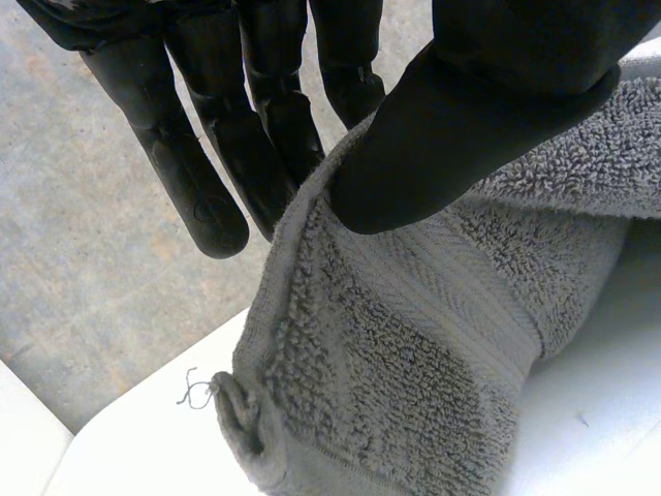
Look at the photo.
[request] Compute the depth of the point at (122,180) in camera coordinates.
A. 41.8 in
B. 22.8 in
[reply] B
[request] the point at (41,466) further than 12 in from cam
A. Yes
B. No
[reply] A
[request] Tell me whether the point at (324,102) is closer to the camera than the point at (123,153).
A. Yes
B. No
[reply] B
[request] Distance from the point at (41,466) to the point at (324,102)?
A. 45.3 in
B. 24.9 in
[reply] B
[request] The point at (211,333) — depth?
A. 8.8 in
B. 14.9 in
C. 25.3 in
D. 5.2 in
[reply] C
